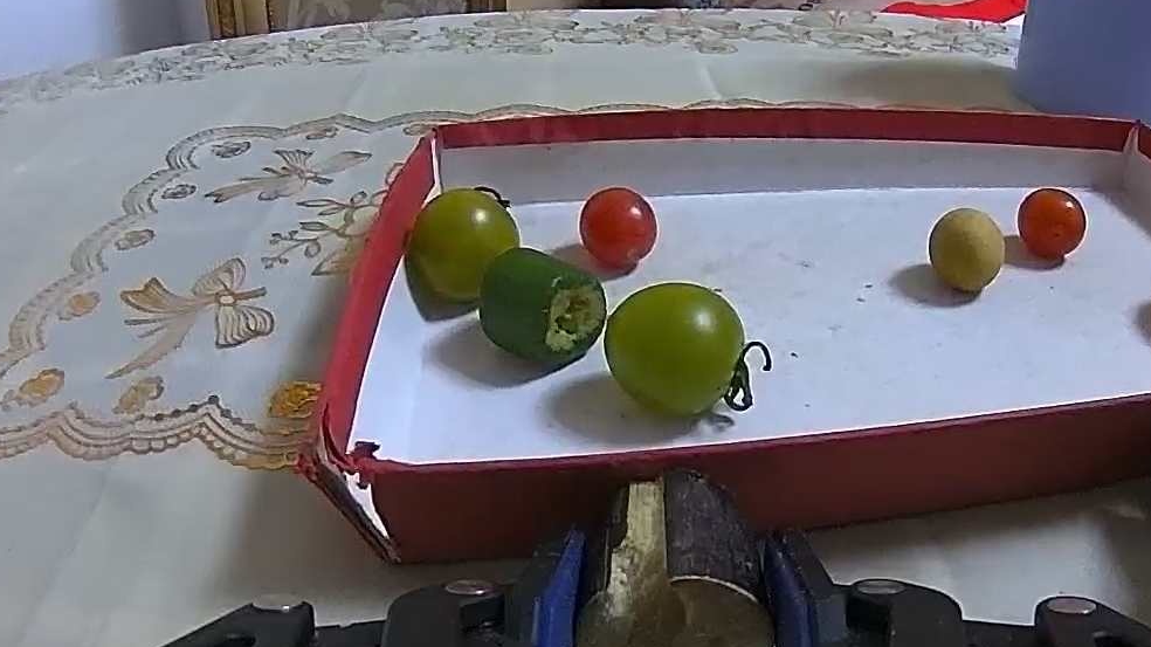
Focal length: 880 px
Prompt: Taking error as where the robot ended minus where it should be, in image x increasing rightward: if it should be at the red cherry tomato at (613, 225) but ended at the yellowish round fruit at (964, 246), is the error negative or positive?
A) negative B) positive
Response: B) positive

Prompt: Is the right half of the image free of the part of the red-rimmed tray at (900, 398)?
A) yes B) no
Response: B) no

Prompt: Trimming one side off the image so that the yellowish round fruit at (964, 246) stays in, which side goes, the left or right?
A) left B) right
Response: A) left

